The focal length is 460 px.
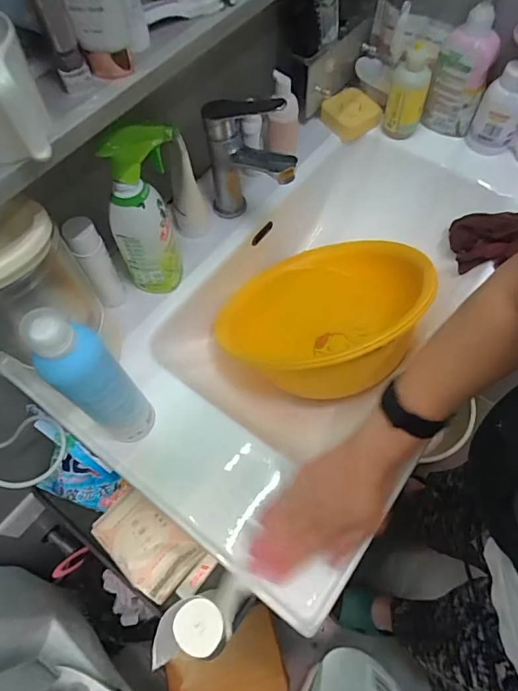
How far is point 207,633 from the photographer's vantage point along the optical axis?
0.469 meters

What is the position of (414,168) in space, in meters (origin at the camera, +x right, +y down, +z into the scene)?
(0.283, -0.322, 0.835)

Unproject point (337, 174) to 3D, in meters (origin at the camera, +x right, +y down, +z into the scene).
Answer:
(0.147, -0.318, 0.851)

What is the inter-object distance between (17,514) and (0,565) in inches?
4.80

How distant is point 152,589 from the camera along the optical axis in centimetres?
58.1

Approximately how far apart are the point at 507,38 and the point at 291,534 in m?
0.778

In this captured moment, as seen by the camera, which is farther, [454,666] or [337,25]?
[337,25]

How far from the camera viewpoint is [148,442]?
0.554 metres

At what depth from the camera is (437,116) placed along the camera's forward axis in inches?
30.96

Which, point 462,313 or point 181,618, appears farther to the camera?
point 181,618

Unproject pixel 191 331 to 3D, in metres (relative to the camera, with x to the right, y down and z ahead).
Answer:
(-0.105, -0.022, 0.717)

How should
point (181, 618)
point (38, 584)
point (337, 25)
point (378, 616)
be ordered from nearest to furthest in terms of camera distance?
point (181, 618) → point (337, 25) → point (38, 584) → point (378, 616)

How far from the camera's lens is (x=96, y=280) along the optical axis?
0.591 meters

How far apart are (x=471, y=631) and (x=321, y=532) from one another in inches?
11.01

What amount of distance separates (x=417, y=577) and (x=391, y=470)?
0.906 m

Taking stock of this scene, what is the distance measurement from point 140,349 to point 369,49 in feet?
2.237

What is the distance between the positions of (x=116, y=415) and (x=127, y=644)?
693 mm

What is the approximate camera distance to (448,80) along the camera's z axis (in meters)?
0.735

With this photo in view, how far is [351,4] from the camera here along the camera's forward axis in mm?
758

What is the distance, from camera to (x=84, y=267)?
56.3cm

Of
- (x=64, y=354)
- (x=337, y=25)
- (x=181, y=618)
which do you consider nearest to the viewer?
(x=64, y=354)

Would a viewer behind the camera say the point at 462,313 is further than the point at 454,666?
No

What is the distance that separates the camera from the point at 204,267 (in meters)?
0.700
